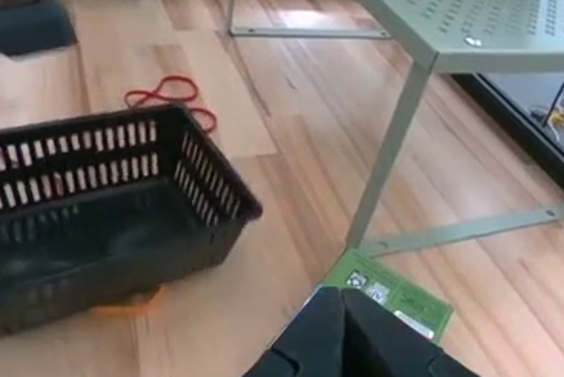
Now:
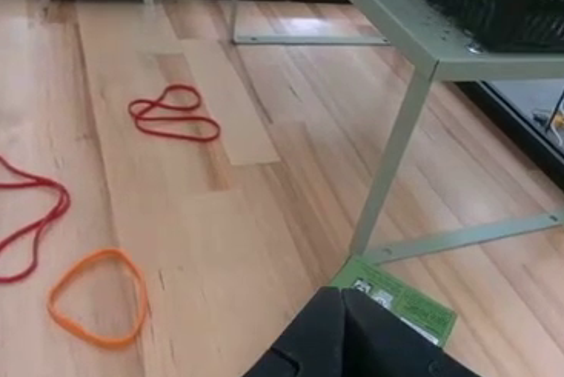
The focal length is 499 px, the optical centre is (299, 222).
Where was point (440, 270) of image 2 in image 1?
[436, 263]
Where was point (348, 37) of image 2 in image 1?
[346, 30]
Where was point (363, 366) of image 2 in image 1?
on the gripper
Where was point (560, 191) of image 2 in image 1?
[557, 187]
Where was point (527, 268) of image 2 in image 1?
[524, 263]
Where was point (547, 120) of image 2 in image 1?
[544, 117]
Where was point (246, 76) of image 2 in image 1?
[244, 67]
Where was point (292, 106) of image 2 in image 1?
[290, 99]
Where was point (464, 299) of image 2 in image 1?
[461, 293]
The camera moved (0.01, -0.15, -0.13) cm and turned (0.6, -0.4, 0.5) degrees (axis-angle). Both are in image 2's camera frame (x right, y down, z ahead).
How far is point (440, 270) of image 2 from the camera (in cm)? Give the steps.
In image 1: (436, 263)
Lens distortion: small
With the camera's turn undone = (436, 263) rotated by (-0.6, 0.4, -0.5) degrees = (440, 267)
Disparity in y = 267 - 270 = -3 px, too small to triangulate
Estimated depth ~ 35.7 cm
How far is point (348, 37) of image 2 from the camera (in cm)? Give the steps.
In image 1: (346, 30)
Lens distortion: small
With the camera's turn undone = (346, 30) rotated by (-0.6, 0.4, -0.5) degrees = (348, 35)
Disparity in y = 35 - 37 = -2 px, too small to triangulate
Estimated depth ~ 60.2 cm
